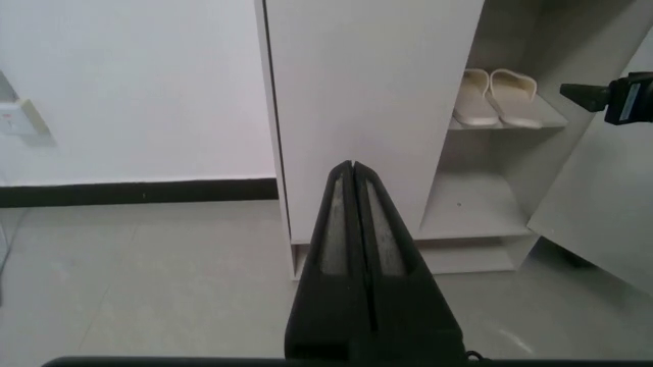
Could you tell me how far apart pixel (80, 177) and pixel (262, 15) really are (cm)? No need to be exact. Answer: 58
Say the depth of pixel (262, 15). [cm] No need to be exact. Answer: 29
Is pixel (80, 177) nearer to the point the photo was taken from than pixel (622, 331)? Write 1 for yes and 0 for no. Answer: 0
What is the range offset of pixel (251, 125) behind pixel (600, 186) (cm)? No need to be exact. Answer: 19
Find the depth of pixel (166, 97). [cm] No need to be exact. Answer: 57
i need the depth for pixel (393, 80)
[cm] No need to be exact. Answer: 34
